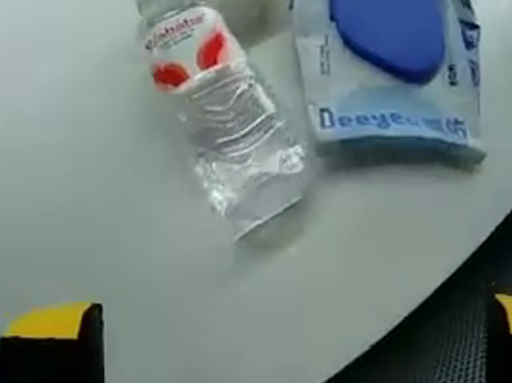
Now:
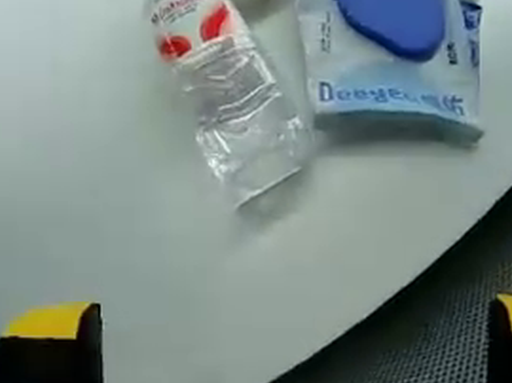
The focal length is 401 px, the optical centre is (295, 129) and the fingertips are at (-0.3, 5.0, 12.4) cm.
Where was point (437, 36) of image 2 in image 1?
[437, 58]
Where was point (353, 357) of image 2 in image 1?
out of view
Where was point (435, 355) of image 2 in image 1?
[442, 382]
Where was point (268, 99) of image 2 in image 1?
[269, 130]
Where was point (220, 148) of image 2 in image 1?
[219, 179]
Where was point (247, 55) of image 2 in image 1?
[245, 83]
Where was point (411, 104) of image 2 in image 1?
[413, 128]
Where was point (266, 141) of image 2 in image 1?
[267, 171]
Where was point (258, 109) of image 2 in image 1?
[260, 140]
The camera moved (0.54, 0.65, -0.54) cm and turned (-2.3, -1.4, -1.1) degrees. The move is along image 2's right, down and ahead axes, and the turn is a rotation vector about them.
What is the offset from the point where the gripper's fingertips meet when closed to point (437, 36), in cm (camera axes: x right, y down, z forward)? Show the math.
In image 1: (437, 58)
Lens distortion: too large to triangulate
Estimated depth ≈ 24.1 cm
Right of the camera ≈ 9.1 cm
Down from the camera ≈ -6.0 cm
From the fingertips = (right, down, depth) - fingertips = (9.1, -6.0, 24.1) - (-0.3, 5.0, 12.4) = (9.4, -11.0, 11.7) cm
Between the fingers? no
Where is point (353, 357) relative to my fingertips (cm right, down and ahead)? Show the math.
In image 1: out of view, so can't triangulate
Estimated depth ≈ 18.5 cm
Right of the camera ≈ 3.1 cm
Down from the camera ≈ 12.0 cm
From the fingertips = (right, down, depth) - fingertips = (3.1, 12.0, 18.5) - (-0.3, 5.0, 12.4) = (3.4, 7.0, 6.1) cm
Between the fingers? no
